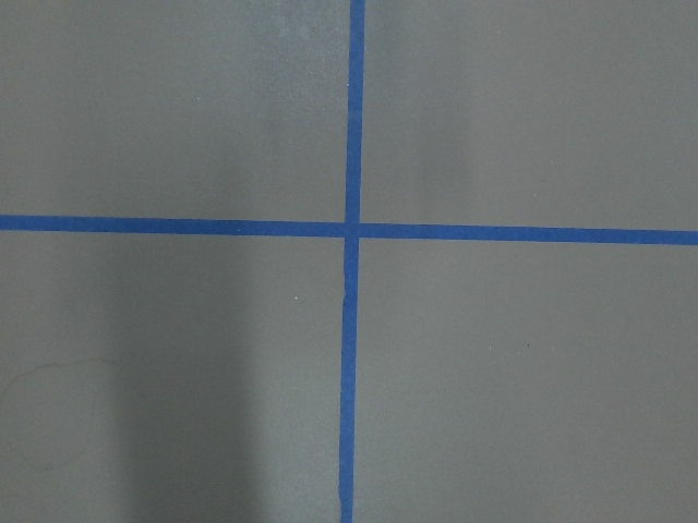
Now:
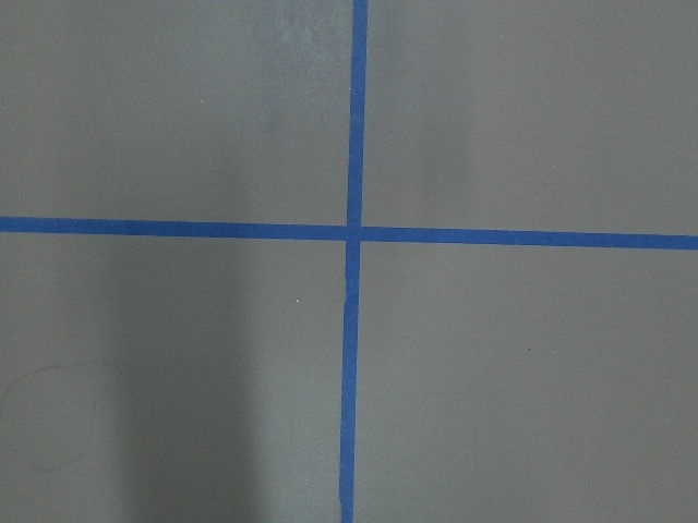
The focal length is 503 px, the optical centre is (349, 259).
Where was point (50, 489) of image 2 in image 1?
[50, 487]
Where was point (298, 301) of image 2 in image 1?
[296, 298]
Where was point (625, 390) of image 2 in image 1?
[626, 387]
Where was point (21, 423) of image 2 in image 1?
[20, 421]
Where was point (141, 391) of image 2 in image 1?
[140, 389]
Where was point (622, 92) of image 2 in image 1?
[621, 87]
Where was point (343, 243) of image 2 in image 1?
[341, 240]
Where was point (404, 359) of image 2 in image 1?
[403, 355]
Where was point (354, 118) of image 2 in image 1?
[352, 114]
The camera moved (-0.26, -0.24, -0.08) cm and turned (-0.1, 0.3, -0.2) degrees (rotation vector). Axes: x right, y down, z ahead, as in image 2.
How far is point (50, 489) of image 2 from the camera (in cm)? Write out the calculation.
In image 1: (50, 487)
Lens distortion: small
Without the rotation = (50, 487) rotated by (0.1, -0.3, 0.2) degrees = (46, 486)
Disparity in x = 46 - 50 = -4 px, too small to triangulate
Depth by eye ≈ 33.1 cm
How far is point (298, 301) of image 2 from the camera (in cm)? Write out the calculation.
In image 1: (296, 298)
Lens distortion: small
Without the rotation = (296, 298) rotated by (0.1, -0.3, 0.2) degrees = (293, 297)
Disparity in x = 293 - 298 = -5 px, too small to triangulate
Depth by eye ≈ 33.7 cm
